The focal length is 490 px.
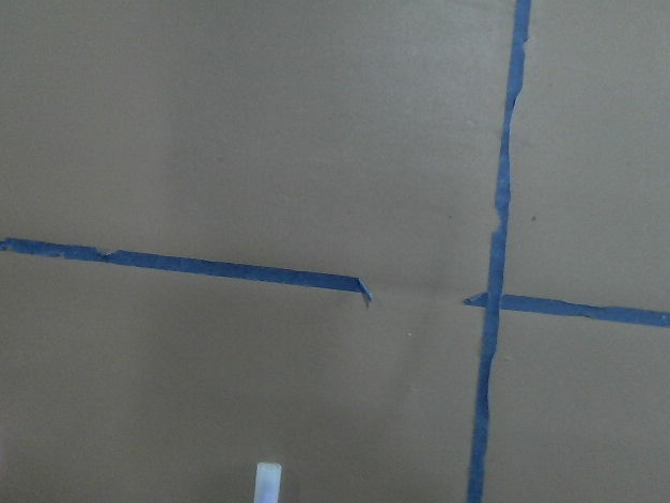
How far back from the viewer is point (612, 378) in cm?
32.4

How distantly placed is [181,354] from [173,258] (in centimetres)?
6.5

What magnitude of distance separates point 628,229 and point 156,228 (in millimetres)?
319

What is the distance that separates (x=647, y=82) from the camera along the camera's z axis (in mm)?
332

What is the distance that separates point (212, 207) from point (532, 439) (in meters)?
0.264

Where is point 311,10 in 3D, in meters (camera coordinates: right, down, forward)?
(-0.016, -0.168, 0.342)

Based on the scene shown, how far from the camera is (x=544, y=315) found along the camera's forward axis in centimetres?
32.8

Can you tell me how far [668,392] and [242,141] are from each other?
32.9cm

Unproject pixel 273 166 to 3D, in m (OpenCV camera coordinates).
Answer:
(-0.043, -0.059, 0.338)

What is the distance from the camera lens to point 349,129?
1.108 feet

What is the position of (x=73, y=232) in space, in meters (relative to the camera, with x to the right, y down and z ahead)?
(-0.181, -0.013, 0.340)

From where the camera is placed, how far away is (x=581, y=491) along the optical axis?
1.054ft

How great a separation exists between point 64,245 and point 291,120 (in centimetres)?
17.9

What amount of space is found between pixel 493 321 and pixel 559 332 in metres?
0.044

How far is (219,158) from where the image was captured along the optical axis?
1.115ft

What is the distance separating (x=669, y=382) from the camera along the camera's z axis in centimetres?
32.2

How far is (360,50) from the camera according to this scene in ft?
1.115

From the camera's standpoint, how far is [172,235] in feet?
1.110
